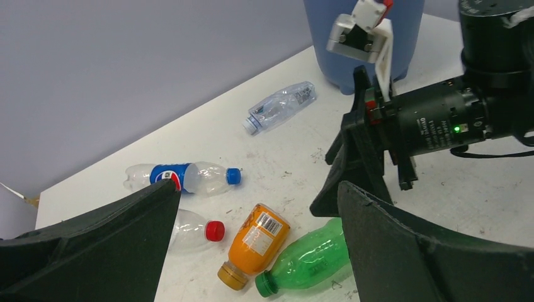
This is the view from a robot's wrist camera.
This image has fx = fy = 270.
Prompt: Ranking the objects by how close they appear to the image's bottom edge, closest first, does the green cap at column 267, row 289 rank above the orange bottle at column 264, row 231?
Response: yes

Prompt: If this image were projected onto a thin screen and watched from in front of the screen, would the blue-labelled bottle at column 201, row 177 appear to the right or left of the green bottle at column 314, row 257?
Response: left

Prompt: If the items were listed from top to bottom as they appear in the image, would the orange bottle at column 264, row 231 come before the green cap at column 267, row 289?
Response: yes

